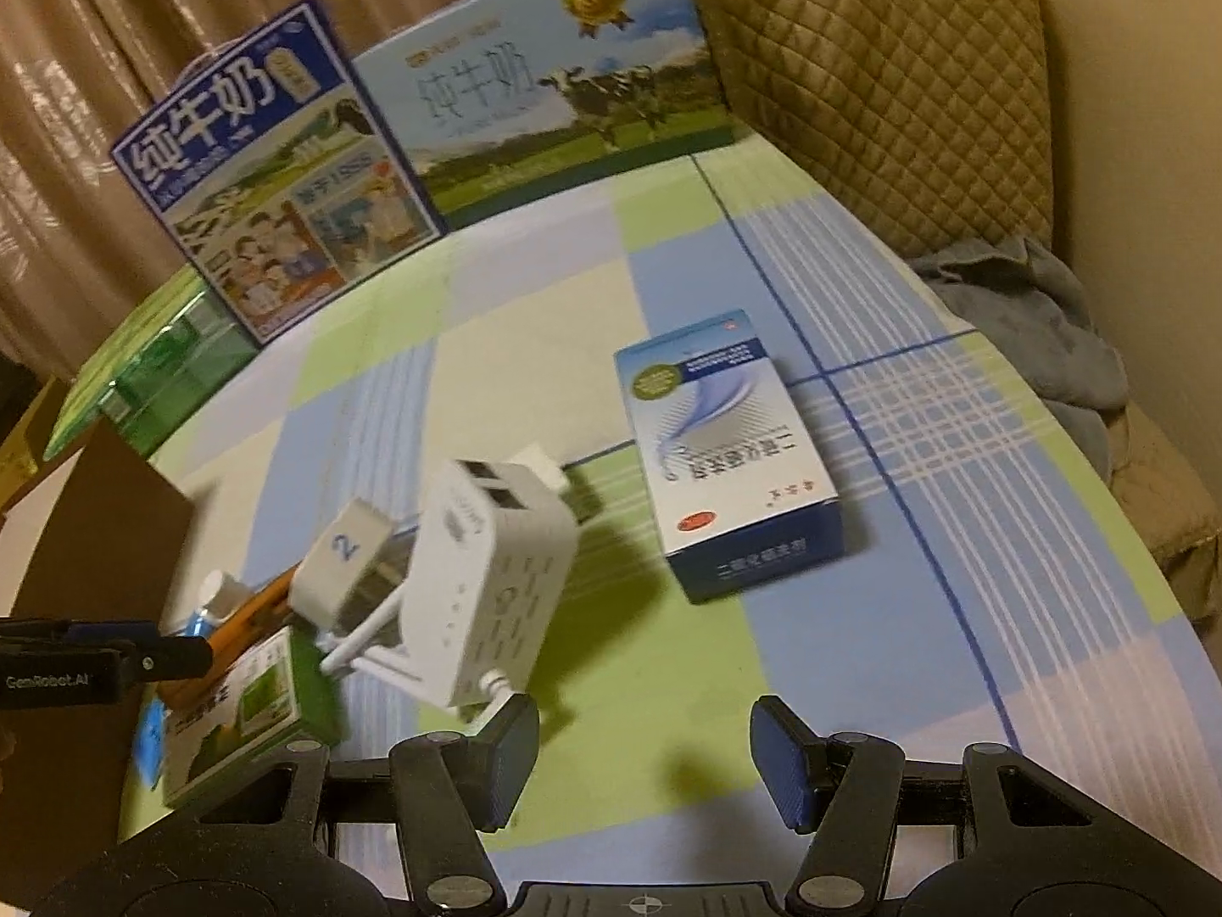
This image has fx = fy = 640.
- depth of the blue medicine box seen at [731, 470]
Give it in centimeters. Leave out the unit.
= 23
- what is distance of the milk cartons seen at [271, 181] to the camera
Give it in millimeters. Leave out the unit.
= 411
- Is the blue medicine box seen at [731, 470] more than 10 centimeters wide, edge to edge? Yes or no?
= no
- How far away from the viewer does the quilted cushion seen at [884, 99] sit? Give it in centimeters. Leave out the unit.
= 50
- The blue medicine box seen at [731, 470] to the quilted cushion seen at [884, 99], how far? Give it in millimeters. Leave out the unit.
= 566
